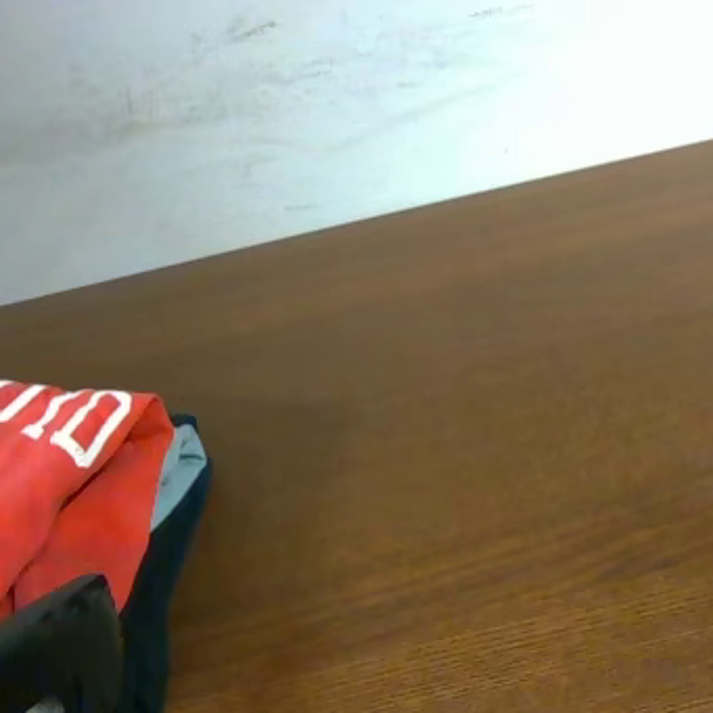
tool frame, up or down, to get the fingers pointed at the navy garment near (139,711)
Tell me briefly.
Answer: Move the gripper down.
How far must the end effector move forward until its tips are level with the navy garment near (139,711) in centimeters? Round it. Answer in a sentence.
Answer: The approach-axis offset between the TCP and the navy garment near (139,711) is 10 centimeters.
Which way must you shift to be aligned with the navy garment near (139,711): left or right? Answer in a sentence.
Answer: Compared with the jaws, the navy garment near (139,711) is off to the left.
